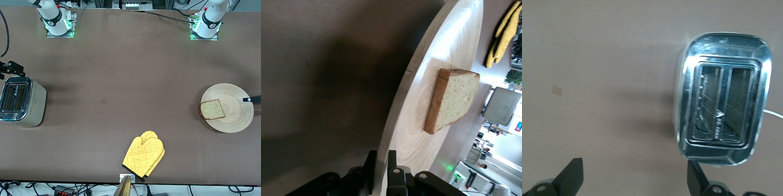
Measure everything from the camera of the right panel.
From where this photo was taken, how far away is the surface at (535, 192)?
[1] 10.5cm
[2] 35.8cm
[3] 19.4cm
[1] 10.5cm
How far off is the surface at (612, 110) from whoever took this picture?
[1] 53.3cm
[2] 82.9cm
[1] 53.3cm
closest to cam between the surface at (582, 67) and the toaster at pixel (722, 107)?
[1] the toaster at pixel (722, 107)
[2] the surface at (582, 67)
[1] the toaster at pixel (722, 107)
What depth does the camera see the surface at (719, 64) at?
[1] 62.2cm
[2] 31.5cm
[2] 31.5cm
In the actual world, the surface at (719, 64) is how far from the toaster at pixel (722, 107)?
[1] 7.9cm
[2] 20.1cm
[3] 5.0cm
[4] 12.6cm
[1] 7.9cm
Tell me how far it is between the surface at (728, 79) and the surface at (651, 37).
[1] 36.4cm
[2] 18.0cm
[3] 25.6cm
[3] 25.6cm
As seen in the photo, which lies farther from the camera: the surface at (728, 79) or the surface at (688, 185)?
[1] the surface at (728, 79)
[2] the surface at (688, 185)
[1] the surface at (728, 79)
